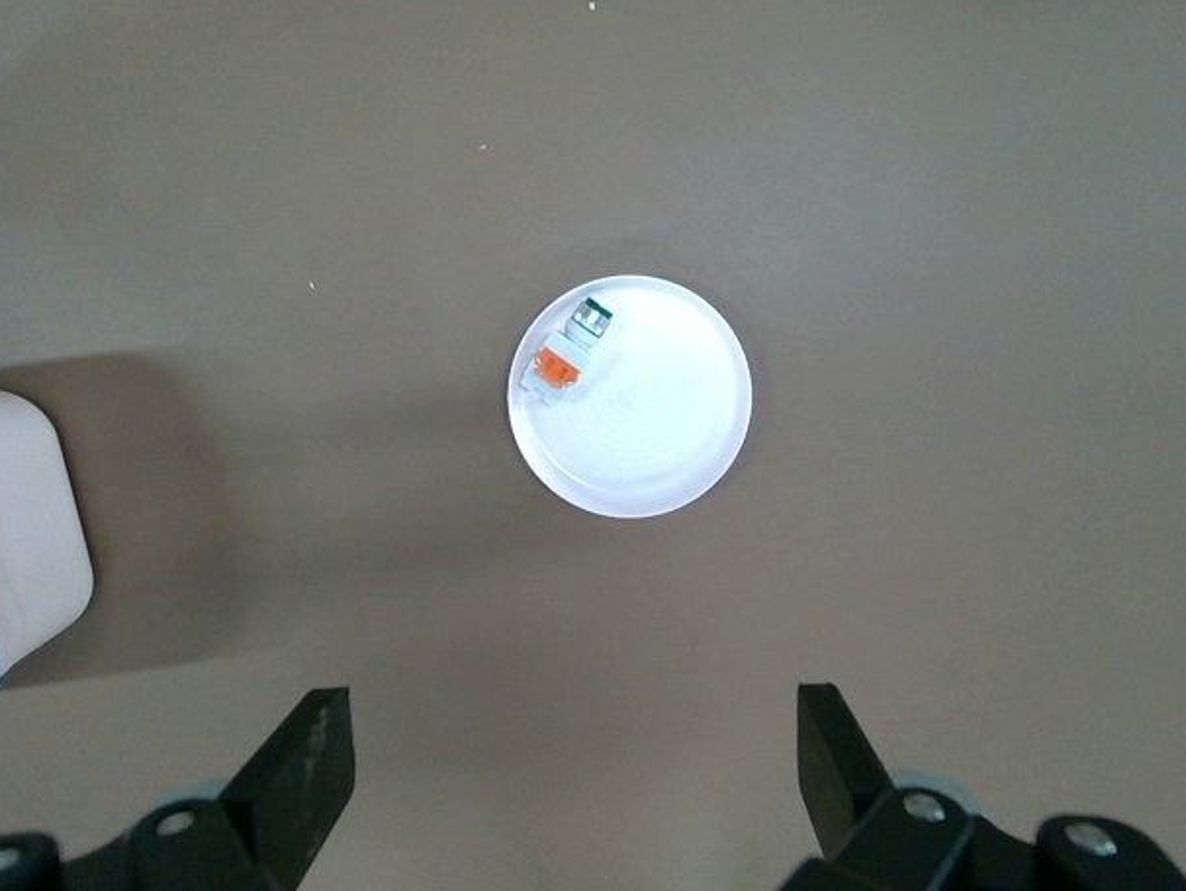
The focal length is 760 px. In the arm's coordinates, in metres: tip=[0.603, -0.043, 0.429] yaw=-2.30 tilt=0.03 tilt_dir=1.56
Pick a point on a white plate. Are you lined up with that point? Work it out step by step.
White plate: pixel (644, 435)
Where the gripper would land: (617, 426)
Error right in the picture ~ 0.021 m
Error up in the picture ~ -0.008 m
Picture right, in the arm's axes = (cos(yaw), sin(yaw)) = (cos(-2.30), sin(-2.30)) = (-0.666, -0.746)
Picture up, in the arm's axes = (-sin(yaw), cos(yaw)) = (0.746, -0.666)
Move = error right * picture right + error up * picture up = 0.021 * (-0.666, -0.746) + (-0.008) * (0.746, -0.666) = (-0.020, -0.010) m
Goal = tip + move = (0.603, -0.043) + (-0.020, -0.010) = (0.583, -0.053) m
Distance to move = sqrt((-0.020)**2 + (-0.010)**2) = 0.022 m
Lined up (within 0.02 m)? 0.022 >= 0.02, so no
